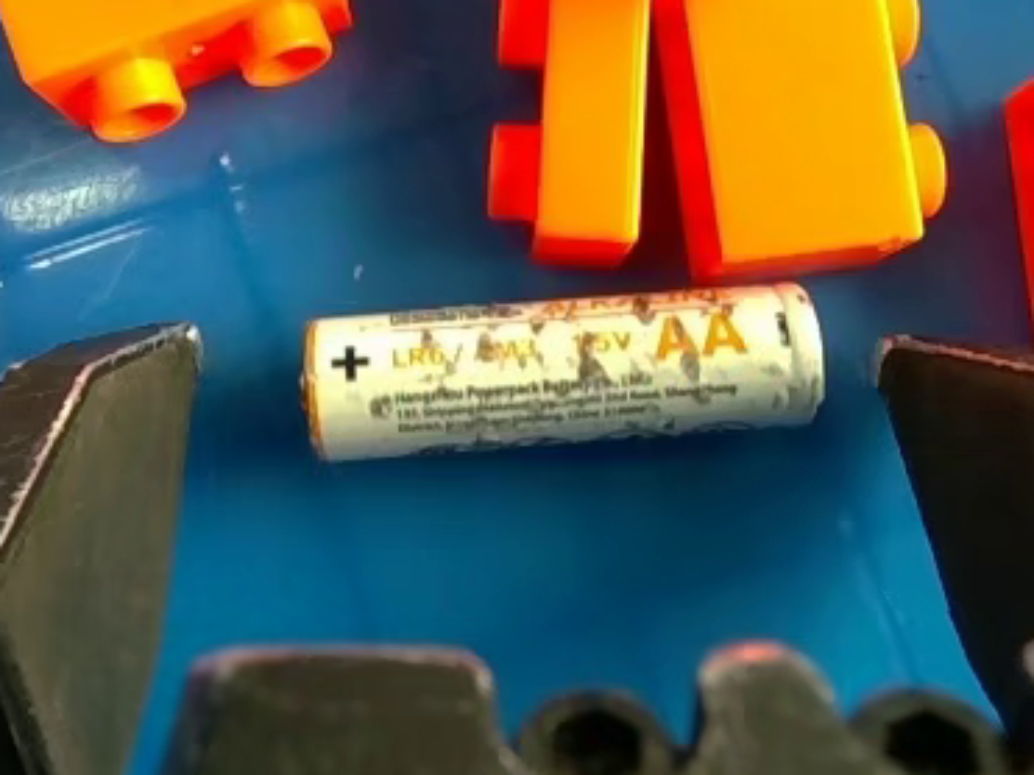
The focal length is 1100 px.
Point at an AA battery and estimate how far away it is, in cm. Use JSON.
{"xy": [567, 372], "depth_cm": 10.1}
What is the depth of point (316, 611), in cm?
11.0
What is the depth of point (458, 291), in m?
0.114
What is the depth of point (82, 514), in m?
0.074
